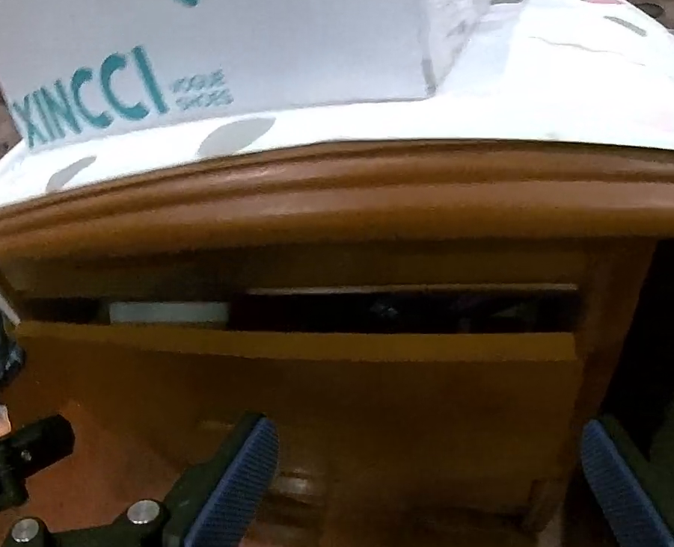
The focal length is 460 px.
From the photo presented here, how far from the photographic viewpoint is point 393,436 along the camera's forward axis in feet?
0.813

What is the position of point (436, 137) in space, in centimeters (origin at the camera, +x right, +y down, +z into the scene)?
(2.7, -3.9, 12.5)

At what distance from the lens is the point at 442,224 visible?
0.429 ft

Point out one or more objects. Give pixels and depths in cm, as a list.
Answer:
- shoe box [256,20]: 14.5 cm

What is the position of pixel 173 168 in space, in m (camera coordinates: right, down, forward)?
(-0.059, -0.037, 0.155)

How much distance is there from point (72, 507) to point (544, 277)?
763 mm

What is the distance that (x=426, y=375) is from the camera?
19.4 cm

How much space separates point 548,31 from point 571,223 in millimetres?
142

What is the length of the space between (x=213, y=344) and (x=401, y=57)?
0.160 metres

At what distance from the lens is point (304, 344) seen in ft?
0.684

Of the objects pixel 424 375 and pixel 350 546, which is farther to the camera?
pixel 350 546

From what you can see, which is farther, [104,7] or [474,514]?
[474,514]

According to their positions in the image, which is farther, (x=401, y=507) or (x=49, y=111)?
(x=401, y=507)

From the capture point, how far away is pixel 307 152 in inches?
5.41

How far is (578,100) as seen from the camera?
128 mm

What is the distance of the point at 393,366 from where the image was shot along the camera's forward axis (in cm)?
19.5

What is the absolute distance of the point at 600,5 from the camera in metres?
0.245

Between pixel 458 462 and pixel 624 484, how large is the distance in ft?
0.676
